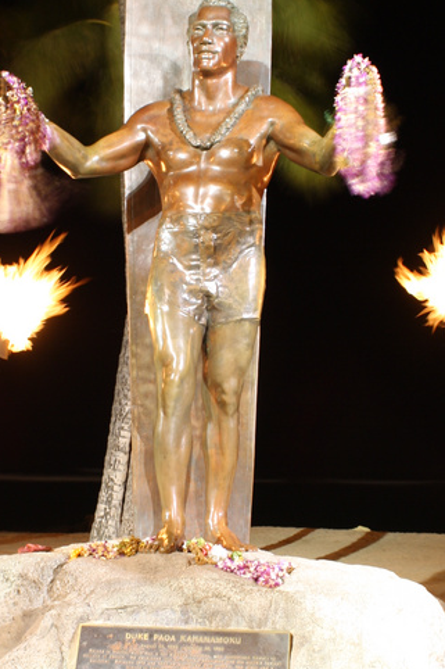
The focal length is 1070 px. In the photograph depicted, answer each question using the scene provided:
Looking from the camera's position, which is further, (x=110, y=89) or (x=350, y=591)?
(x=110, y=89)

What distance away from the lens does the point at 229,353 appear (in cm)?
557

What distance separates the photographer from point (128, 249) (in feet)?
21.3

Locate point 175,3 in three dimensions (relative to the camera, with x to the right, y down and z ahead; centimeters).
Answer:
(-29, -202, 661)

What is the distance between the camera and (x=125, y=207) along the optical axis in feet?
21.3

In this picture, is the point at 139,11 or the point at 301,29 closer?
the point at 139,11

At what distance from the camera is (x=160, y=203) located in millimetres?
6380

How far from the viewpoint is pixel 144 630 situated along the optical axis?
4704 mm

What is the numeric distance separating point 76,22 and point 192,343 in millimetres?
9988

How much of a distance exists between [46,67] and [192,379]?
1041 cm

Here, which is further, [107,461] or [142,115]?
[107,461]

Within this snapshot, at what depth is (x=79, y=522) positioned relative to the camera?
914 inches

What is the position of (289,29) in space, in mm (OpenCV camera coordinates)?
(834, -3818, 13621)

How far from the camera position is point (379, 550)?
47.3 feet

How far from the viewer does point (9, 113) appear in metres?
5.59

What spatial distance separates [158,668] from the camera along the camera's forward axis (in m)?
4.61

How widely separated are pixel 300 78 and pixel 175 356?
9.69 meters

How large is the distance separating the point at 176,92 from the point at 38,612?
2.87 m

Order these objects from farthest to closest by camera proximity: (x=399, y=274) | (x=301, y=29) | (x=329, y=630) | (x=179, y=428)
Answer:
(x=301, y=29)
(x=399, y=274)
(x=179, y=428)
(x=329, y=630)

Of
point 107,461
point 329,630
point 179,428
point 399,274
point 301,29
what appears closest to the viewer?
point 329,630

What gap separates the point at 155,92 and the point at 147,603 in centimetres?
314

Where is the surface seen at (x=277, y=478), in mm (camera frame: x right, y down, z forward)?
(2338, 6067, 45199)

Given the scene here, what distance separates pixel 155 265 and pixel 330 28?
896cm
